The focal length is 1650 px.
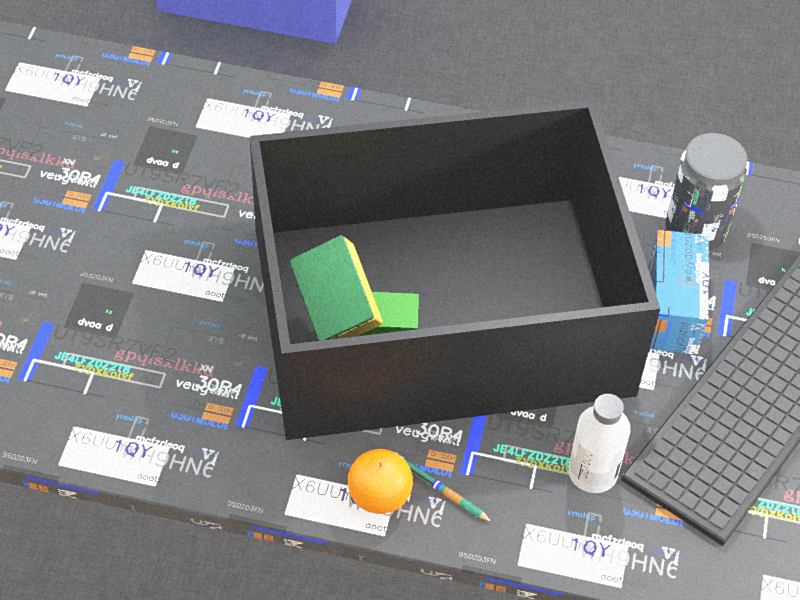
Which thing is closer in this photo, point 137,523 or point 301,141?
point 301,141

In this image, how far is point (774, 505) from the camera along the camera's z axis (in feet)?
5.891

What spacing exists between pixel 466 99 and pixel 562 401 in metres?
1.605

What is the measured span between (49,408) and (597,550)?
0.623 meters

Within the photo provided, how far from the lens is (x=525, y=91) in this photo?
3390 mm

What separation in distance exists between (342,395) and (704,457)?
40.3 centimetres

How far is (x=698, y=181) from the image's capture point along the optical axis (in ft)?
6.255

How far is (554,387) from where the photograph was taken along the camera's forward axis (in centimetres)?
182.9

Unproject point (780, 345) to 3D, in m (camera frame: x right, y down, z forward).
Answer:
(0.437, 0.052, 1.901)

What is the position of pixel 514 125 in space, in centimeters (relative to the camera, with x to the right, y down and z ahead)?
(13.2, -20.1, 190.7)

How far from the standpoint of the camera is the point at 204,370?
1877 mm

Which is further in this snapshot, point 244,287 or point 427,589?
point 427,589

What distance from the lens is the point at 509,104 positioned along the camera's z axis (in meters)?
3.367

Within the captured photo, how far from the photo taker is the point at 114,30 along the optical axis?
136.13 inches

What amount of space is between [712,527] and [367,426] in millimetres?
389

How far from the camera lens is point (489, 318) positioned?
1928 mm

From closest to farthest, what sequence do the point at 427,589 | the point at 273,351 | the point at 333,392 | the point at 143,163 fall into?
1. the point at 333,392
2. the point at 273,351
3. the point at 143,163
4. the point at 427,589
